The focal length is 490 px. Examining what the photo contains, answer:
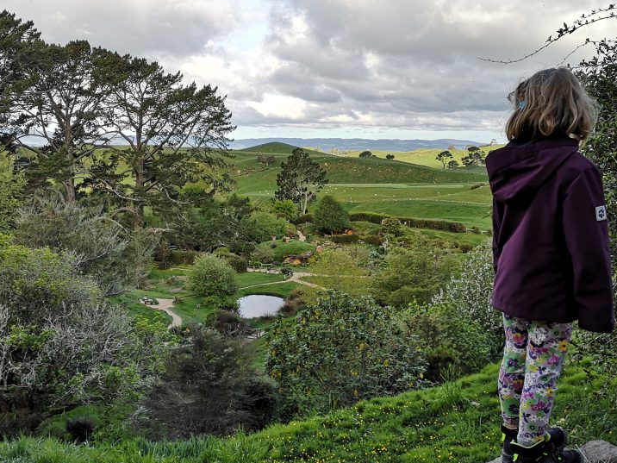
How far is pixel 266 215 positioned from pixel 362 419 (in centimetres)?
4067

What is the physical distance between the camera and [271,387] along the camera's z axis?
33.7ft

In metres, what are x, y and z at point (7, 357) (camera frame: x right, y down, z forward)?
(-6.52, 2.72, 10.36)

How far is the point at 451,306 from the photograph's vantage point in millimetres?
13905

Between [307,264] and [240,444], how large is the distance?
33.9 m

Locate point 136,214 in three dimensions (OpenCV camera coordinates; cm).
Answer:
(-1209, -122, 3391)

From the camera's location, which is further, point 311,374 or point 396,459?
point 311,374

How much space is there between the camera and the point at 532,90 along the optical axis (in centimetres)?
261

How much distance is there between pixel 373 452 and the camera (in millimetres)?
5507

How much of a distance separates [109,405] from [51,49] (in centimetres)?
2560

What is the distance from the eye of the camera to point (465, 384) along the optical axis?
815 cm

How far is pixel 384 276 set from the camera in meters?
24.3

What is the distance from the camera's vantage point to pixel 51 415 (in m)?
12.0

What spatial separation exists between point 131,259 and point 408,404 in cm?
2025

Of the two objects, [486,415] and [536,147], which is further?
[486,415]

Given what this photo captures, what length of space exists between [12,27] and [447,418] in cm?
3271

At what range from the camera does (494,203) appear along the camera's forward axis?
2886 mm

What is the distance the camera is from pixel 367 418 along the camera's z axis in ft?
22.4

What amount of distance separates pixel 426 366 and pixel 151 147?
3084 cm

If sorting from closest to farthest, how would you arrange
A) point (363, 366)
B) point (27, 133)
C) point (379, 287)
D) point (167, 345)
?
point (363, 366)
point (167, 345)
point (379, 287)
point (27, 133)

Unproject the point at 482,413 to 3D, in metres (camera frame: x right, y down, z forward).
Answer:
(2.08, 2.19, 6.10)

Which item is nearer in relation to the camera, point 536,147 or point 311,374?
point 536,147

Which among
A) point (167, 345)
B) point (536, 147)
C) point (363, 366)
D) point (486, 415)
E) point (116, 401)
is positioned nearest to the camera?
point (536, 147)
